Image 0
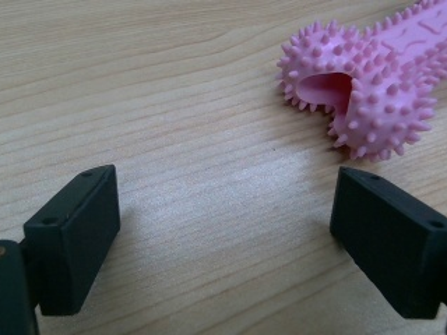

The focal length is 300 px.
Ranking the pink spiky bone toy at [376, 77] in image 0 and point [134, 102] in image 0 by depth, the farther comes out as point [134, 102] in image 0.
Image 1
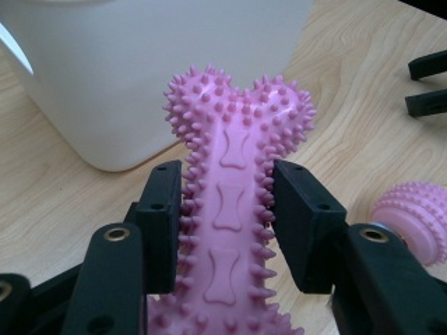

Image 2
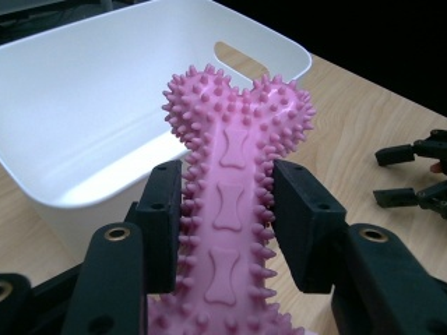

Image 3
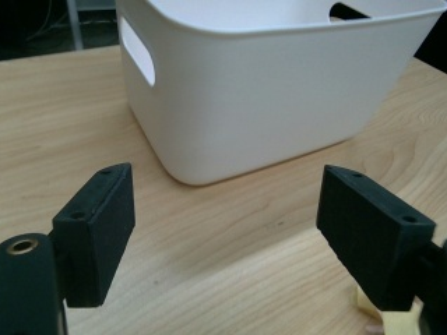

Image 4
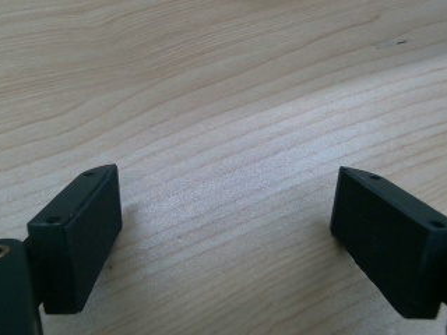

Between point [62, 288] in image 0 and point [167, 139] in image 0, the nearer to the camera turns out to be point [62, 288] in image 0.
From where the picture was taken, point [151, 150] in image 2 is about 372 millimetres away.
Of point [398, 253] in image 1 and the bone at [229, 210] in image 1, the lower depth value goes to point [398, 253] in image 1.
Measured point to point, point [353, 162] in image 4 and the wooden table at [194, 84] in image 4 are 74 millimetres apart.
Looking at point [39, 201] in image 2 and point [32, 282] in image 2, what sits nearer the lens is point [39, 201] in image 2.
